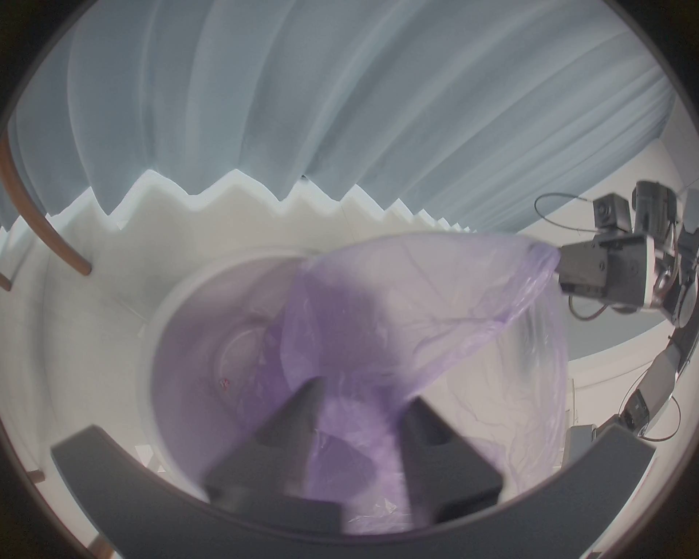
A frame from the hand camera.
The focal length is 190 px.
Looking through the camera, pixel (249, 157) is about 13 inches away.
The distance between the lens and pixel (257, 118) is 10 inches.
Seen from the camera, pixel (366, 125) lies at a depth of 13 inches.
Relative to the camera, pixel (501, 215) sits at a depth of 42 inches.
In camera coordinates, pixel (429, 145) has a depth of 16 inches.
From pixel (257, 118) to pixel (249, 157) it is 4 inches.
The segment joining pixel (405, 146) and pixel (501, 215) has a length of 45 inches.
